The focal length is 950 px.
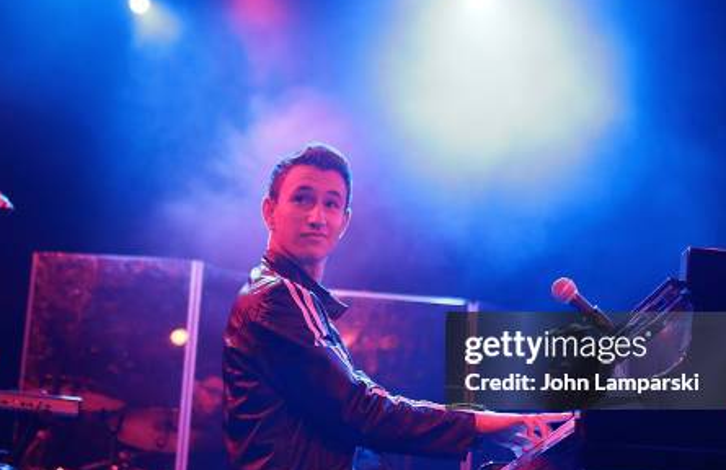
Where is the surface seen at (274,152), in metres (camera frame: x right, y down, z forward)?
(-0.69, -0.64, 7.44)

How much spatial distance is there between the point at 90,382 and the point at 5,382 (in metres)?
0.70

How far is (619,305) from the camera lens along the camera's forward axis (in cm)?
677

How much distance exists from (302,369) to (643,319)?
100cm

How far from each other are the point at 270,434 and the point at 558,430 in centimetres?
89

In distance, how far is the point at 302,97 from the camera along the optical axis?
24.0 feet

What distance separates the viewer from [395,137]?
7.27 metres

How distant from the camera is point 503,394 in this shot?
3654mm

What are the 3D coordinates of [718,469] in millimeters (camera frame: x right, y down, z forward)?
(868, 571, 2323)

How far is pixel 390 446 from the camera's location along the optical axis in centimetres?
281

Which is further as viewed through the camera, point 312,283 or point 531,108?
point 531,108

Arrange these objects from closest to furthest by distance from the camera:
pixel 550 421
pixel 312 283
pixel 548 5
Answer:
pixel 550 421, pixel 312 283, pixel 548 5

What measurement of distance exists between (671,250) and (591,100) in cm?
118

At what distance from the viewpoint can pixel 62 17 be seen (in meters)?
7.01

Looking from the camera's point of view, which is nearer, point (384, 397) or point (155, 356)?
point (384, 397)

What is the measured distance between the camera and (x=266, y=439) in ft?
9.61

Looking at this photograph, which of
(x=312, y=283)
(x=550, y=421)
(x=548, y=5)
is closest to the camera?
(x=550, y=421)

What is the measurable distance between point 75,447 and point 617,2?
493cm

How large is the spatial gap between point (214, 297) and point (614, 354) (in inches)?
212

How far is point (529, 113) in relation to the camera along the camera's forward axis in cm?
692

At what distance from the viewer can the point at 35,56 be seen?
7.14 m

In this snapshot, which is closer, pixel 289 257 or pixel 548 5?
pixel 289 257

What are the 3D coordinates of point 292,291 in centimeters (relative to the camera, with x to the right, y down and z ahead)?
(-22, 18, 303)
